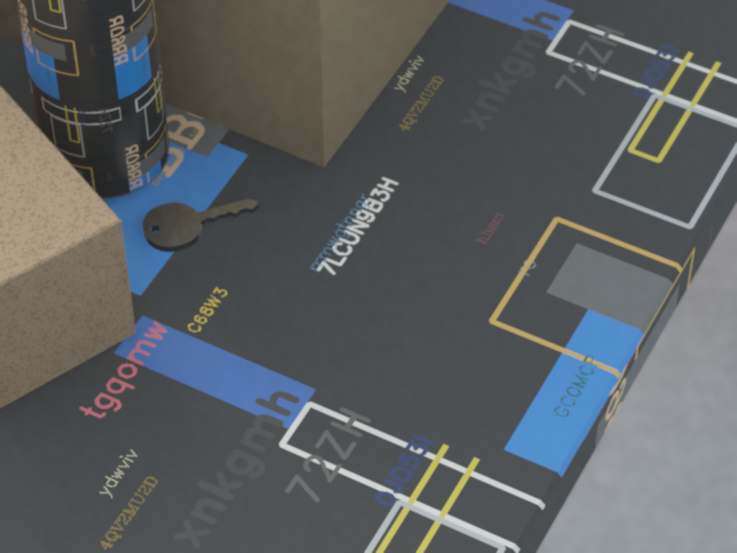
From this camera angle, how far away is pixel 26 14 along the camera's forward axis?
0.884 m

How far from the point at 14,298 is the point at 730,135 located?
0.319 metres

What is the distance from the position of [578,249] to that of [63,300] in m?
0.213

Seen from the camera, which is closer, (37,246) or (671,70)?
(37,246)

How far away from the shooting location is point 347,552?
846mm

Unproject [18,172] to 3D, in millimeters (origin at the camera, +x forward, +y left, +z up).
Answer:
(874, 132, 39)

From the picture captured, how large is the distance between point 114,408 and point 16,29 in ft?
0.677

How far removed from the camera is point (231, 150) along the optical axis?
3.198 feet

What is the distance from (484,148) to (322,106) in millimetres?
77

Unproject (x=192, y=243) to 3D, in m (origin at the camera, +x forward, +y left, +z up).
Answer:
(0.941, 0.072, 0.013)

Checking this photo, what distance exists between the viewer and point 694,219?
94.9cm

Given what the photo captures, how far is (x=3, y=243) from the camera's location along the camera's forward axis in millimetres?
851

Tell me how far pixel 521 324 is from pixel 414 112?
12.3 cm

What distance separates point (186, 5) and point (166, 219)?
8.7 cm

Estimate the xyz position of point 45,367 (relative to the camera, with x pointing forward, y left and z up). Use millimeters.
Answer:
(889, 124, -35)

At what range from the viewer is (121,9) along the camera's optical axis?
87.7cm

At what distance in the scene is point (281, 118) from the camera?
959 millimetres

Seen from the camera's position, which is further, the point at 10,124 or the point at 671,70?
the point at 671,70

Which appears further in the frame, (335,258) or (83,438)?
(335,258)

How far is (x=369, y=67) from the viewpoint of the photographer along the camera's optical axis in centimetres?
97.2

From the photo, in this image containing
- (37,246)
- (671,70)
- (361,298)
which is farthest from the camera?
(671,70)

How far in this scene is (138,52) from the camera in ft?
2.956

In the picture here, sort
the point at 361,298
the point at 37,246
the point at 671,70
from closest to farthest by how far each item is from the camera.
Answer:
the point at 37,246
the point at 361,298
the point at 671,70
